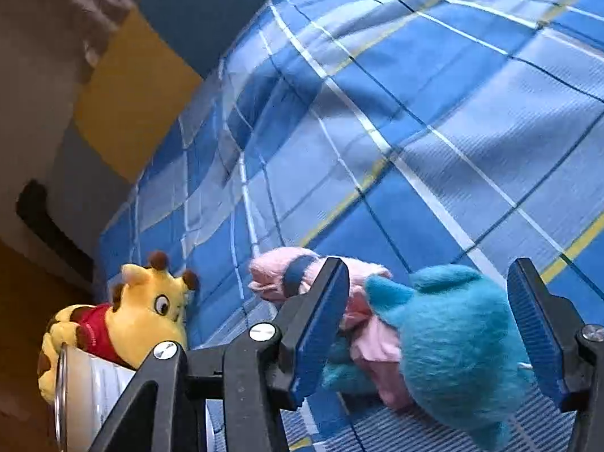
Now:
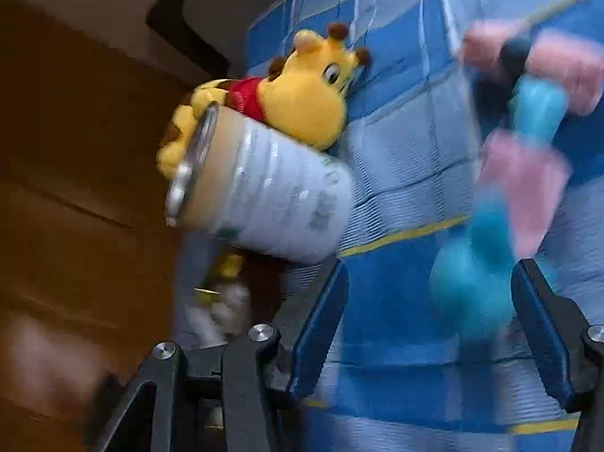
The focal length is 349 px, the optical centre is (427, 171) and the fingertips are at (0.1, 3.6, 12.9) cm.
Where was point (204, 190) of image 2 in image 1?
[74, 429]
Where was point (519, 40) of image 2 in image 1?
[296, 265]
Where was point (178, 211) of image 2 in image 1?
[63, 445]
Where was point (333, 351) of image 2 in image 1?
out of view
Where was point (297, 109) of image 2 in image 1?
[138, 343]
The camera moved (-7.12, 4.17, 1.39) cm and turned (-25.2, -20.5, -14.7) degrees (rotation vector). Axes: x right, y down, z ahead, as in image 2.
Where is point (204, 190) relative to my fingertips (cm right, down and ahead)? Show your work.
Match in image 1: (74, 429)
Lens distortion: too large to triangulate
Estimated depth: about 23.8 cm
Right of the camera: about -17.9 cm
Down from the camera: about 1.5 cm
Offset = (right, down, depth) - fingertips = (-17.9, 1.5, 23.8) - (0.1, 3.6, 12.9) = (-18.0, -2.1, 10.9) cm
If I closed now, would that point be between the fingertips? no
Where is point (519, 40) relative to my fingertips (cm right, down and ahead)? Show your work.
Match in image 1: (296, 265)
Lens distortion: too large to triangulate
Estimated depth: about 22.4 cm
Right of the camera: about 6.4 cm
Down from the camera: about -9.1 cm
Offset = (right, down, depth) - fingertips = (6.4, -9.1, 22.4) - (0.1, 3.6, 12.9) = (6.3, -12.7, 9.5) cm
If I closed now, would that point be between the fingertips? no
